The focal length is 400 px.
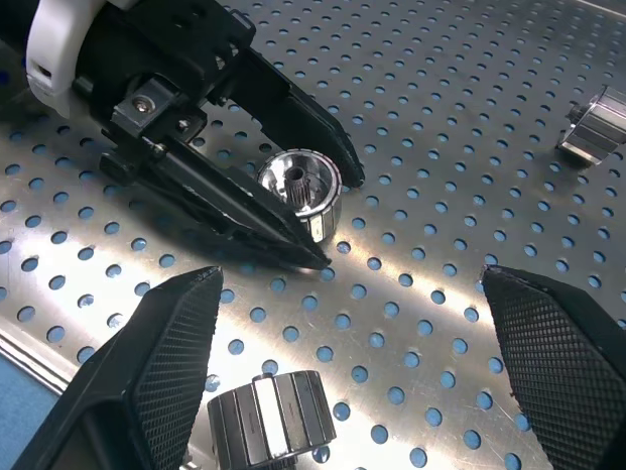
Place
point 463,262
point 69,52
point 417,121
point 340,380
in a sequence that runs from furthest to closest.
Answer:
1. point 417,121
2. point 463,262
3. point 340,380
4. point 69,52

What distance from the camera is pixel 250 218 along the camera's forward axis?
144 mm

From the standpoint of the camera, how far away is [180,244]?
17.5 cm

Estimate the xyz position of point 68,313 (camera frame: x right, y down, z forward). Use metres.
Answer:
(-0.097, 0.031, 0.155)

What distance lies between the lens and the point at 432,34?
0.941 ft

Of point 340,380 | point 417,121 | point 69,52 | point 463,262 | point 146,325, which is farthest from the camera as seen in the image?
point 417,121

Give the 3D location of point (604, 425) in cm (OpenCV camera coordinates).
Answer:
(4.5, 2.9, 6.2)

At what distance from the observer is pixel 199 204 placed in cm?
14.2

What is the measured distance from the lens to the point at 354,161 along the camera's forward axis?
19.6cm

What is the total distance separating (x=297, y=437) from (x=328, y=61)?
8.81 inches

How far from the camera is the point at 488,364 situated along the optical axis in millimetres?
165

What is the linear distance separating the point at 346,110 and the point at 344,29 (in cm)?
8.3

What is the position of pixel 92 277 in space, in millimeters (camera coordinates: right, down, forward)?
(-92, 18, 164)

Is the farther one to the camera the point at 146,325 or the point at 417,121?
the point at 417,121

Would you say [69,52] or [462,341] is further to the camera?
[462,341]

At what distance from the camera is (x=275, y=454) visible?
0.359 feet

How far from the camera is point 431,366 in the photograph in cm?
16.3

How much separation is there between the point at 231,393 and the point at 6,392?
8.2cm

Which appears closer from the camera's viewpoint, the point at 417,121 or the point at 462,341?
the point at 462,341

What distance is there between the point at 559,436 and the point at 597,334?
0.068ft

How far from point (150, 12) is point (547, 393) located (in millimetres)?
150

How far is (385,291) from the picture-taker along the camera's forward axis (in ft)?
0.579

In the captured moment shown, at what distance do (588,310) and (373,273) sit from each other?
0.110m
